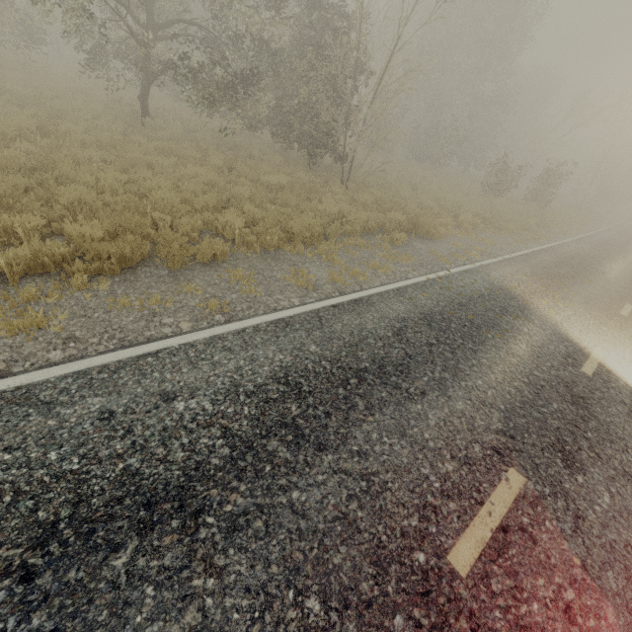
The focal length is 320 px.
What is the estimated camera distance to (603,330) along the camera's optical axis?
7.60m

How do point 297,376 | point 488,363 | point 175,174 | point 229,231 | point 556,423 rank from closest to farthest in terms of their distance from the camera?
point 297,376
point 556,423
point 488,363
point 229,231
point 175,174

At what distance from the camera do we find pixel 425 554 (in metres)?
2.65

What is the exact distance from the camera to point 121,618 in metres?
1.95

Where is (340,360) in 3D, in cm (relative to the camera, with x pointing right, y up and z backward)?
(34, -63, -444)

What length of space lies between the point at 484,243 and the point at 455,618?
12.9 metres

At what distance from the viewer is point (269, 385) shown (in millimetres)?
3775

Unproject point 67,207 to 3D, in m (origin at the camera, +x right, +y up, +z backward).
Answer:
(-5.00, 2.18, -6.36)

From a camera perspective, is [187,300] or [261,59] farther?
[261,59]

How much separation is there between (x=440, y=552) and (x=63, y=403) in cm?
369

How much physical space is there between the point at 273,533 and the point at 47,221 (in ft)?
22.6

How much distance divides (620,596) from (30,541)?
4.75 m

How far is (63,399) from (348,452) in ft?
9.35

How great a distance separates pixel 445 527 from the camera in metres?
2.87

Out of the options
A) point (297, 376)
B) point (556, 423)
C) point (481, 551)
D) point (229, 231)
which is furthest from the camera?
point (229, 231)

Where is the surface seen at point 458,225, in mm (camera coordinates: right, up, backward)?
(6361, 4028, -14086)

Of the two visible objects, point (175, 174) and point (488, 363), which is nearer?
point (488, 363)

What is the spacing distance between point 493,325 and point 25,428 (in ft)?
23.6

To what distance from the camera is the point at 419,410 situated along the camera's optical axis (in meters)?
3.99

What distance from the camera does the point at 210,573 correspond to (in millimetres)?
2223

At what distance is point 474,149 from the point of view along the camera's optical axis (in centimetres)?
3039

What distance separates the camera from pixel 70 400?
3.07 meters
